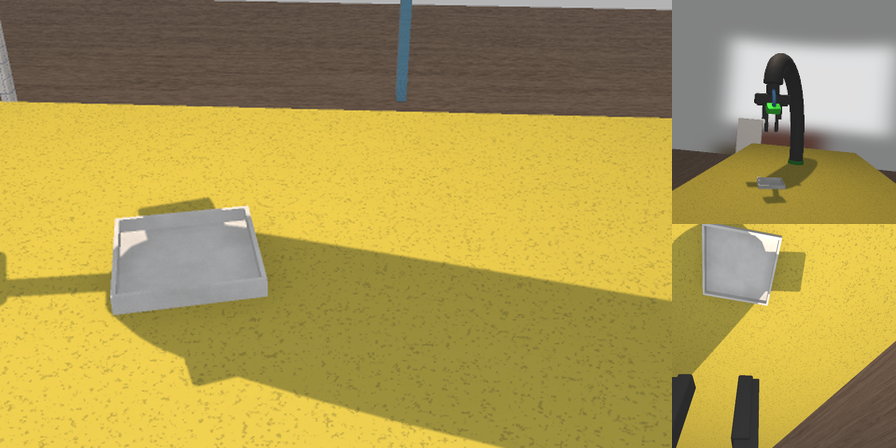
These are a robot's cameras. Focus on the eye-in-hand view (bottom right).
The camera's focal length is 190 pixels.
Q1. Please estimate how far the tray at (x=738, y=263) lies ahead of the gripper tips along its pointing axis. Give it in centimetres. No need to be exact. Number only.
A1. 20

